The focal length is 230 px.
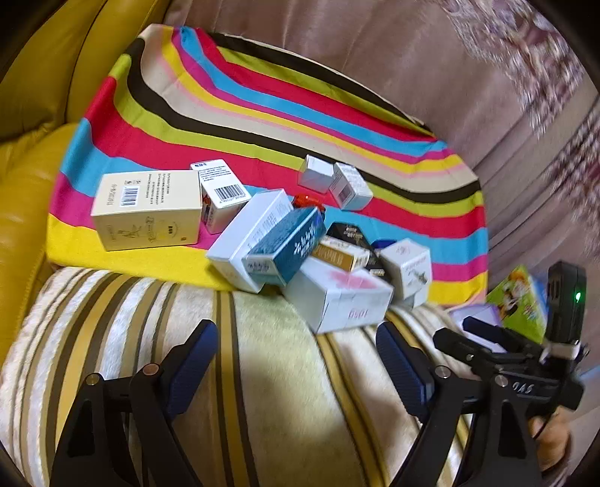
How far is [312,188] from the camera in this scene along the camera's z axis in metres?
0.32

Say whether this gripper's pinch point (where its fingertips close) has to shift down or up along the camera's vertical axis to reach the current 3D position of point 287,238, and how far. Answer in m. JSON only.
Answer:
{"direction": "up", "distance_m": 0.049}

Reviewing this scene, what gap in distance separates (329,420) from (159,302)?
0.12 meters

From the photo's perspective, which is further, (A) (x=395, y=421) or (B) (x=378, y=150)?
(B) (x=378, y=150)

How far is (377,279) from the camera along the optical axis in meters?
0.18

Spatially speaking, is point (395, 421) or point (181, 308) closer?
point (395, 421)

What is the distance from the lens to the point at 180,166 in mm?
250

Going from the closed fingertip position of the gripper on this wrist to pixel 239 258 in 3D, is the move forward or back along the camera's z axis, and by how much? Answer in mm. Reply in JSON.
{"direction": "forward", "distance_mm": 34}

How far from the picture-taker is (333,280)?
0.16m

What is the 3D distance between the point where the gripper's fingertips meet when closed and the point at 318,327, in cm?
2.7

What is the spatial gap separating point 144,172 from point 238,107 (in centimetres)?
34.4

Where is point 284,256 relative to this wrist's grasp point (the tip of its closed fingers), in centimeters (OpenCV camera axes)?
(-0.7, -3.7, 2.3)

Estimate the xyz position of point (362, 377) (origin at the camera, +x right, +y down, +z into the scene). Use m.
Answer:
(0.042, 0.075, 0.128)

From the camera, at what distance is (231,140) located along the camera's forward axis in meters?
0.32

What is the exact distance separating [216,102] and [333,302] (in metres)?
0.46

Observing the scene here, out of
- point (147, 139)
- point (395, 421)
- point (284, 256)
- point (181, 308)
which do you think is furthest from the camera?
point (147, 139)

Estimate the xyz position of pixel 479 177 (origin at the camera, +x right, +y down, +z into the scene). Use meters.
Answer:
(0.643, -0.287, 0.584)

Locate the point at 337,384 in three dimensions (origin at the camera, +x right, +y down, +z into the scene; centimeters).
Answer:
(2.5, 7.4, 12.0)

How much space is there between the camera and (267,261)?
0.493 ft

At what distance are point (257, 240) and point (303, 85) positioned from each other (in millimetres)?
571

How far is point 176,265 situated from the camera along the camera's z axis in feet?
0.62

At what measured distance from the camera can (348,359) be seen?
0.14 m

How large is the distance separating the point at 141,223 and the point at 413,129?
79.7 cm

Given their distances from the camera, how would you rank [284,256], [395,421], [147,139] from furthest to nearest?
1. [147,139]
2. [284,256]
3. [395,421]

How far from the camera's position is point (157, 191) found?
15.9cm

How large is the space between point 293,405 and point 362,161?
0.51 meters

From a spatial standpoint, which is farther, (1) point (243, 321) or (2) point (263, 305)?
(2) point (263, 305)
